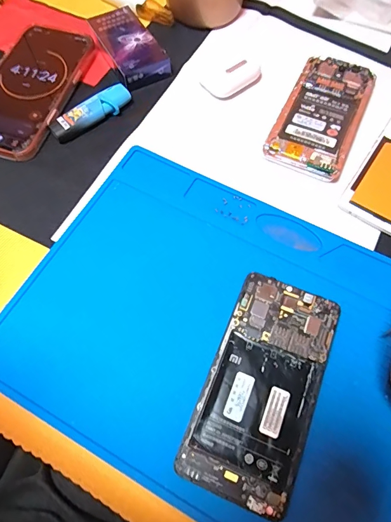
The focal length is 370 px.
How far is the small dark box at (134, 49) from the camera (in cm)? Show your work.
Edge pixels: (111, 11), (154, 82)
True size across the view ≈ 8.7 cm
Size in pixels = √((154 − 111)² + (82 − 11)²) = 83 px
Depth = focal length × true size ÷ size in pixels = 370 × 8.7 ÷ 83 = 38.8 cm
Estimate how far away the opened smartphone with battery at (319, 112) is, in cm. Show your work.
Edge pixels: (340, 60), (297, 171)
True size across the view ≈ 11.3 cm
Size in pixels = √((340 − 297)² + (171 − 60)²) = 119 px
Depth = focal length × true size ÷ size in pixels = 370 × 11.3 ÷ 119 = 35.1 cm
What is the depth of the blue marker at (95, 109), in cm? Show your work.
Edge pixels: (52, 133), (129, 92)
True size across the view ≈ 8.4 cm
Size in pixels = √((129 − 52)² + (133 − 92)²) = 87 px
Depth = focal length × true size ÷ size in pixels = 370 × 8.4 ÷ 87 = 35.7 cm
